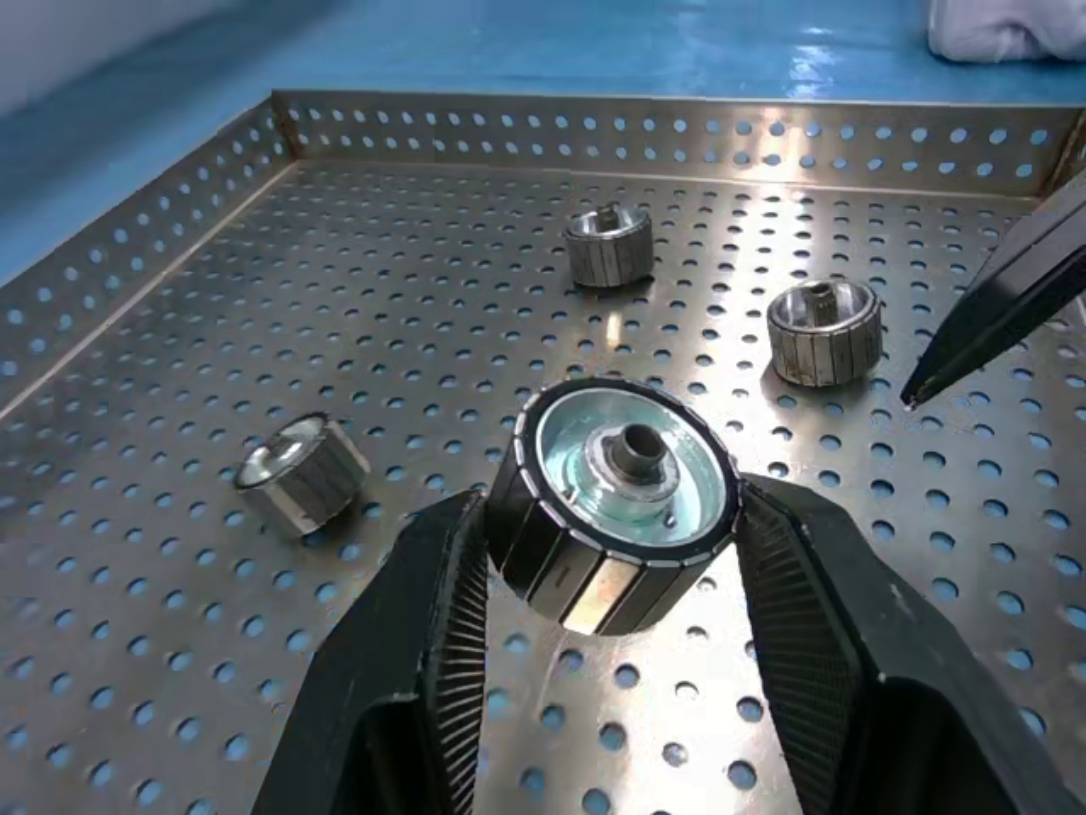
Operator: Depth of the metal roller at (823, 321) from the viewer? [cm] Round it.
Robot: 23 centimetres
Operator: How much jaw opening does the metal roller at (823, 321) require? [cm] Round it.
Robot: 4 centimetres
